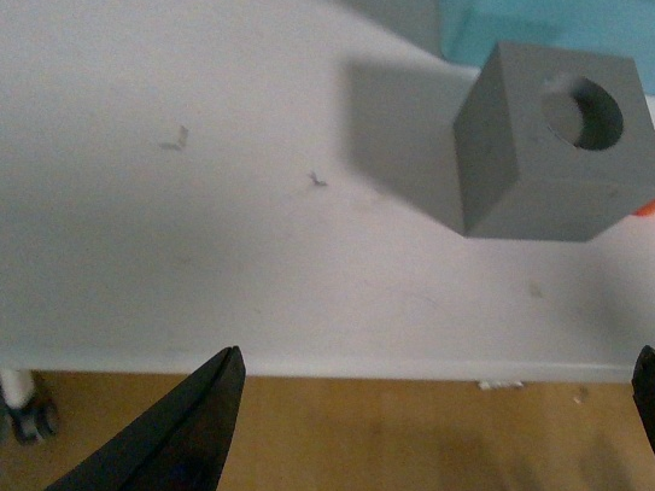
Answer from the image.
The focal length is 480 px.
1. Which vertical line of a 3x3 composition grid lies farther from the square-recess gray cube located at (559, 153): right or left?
left
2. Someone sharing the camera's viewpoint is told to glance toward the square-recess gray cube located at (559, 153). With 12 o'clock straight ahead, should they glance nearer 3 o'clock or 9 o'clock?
3 o'clock
